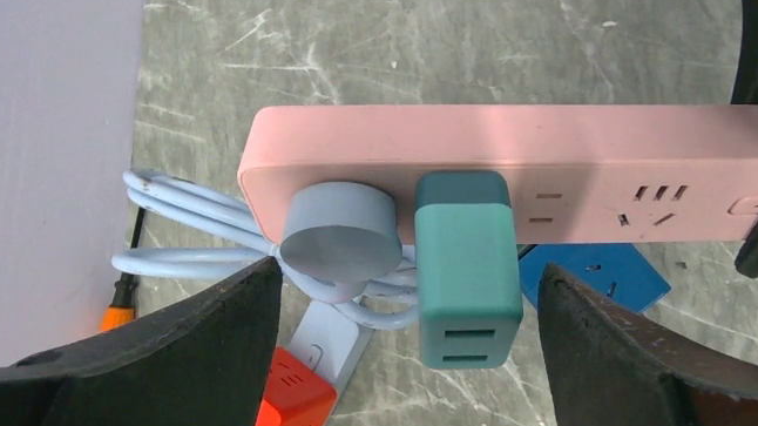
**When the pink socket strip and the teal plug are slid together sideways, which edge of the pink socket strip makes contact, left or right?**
left

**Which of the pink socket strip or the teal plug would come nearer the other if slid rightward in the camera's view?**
the teal plug

